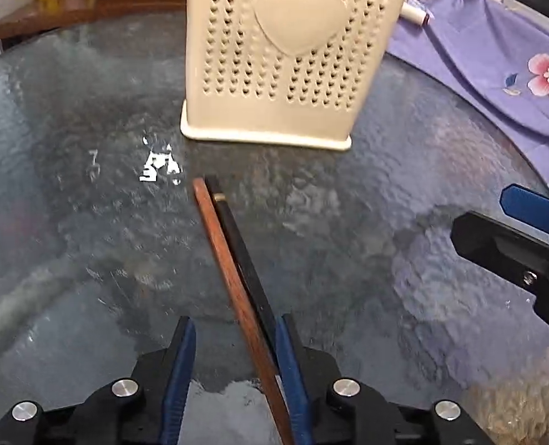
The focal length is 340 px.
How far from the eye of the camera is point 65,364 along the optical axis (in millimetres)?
116

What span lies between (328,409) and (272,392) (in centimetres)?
6.4

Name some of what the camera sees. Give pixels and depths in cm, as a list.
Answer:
- cream plastic utensil holder (286, 35): 18.9 cm

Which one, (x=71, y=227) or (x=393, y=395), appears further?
(x=71, y=227)

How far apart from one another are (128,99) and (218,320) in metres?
0.222

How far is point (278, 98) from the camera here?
0.226 meters

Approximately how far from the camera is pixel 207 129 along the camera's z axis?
237mm

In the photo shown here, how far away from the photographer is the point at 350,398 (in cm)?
7.2

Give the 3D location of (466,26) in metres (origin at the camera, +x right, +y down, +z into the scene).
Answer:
(0.578, -0.573, 0.759)

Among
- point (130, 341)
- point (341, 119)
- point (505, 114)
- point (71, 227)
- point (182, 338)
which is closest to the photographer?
point (182, 338)

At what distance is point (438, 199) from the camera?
0.841 feet

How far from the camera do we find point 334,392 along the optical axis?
0.074m

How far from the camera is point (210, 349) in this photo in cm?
13.9

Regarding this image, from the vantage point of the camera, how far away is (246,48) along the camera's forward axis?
194 millimetres

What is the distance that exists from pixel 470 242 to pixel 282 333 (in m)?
0.079

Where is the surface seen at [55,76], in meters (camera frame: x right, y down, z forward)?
(-0.233, -0.164, 0.290)

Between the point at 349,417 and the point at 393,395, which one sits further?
the point at 393,395
